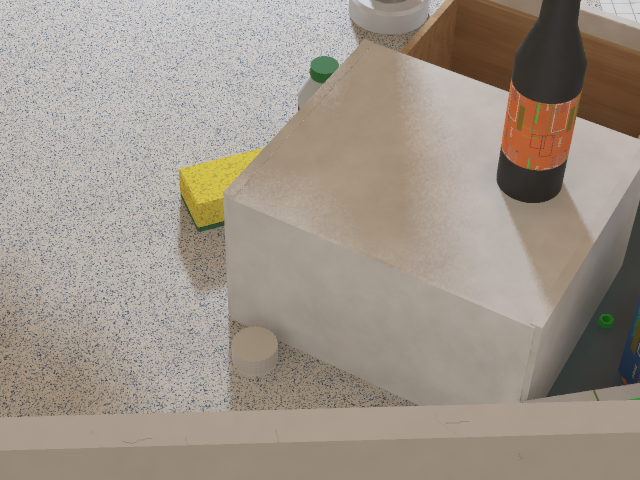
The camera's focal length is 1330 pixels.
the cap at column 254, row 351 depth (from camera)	1.25 m
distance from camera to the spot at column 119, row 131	1.50 m
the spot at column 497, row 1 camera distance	1.47 m
